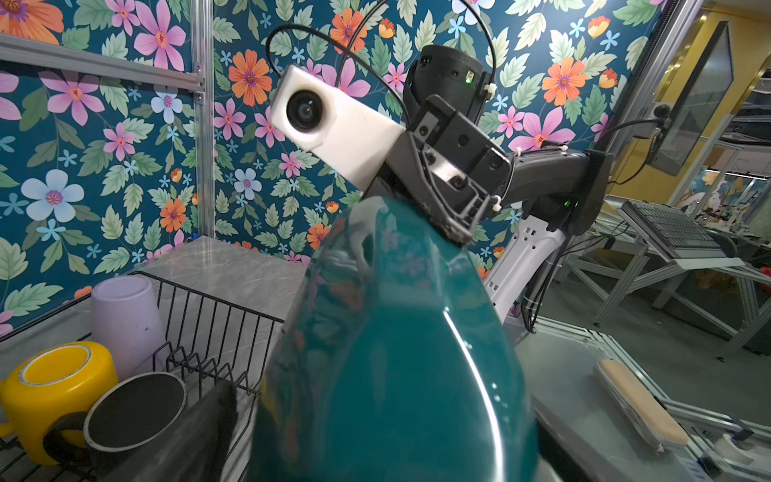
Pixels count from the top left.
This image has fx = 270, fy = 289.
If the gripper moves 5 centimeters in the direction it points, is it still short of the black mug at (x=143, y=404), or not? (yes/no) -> yes
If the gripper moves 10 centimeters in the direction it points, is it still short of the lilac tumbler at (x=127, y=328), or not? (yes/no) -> yes
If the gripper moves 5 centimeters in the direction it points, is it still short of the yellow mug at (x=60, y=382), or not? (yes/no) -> yes
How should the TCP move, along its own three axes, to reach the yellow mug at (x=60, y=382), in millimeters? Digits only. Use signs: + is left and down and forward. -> [+312, +152, +127]
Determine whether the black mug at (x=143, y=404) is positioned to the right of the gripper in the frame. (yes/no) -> no
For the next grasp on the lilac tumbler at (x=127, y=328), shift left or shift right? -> left
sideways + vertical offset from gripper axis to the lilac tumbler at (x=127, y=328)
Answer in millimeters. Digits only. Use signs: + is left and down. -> [+314, +163]
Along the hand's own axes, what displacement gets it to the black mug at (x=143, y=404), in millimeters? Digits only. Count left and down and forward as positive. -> [+231, +174, +119]
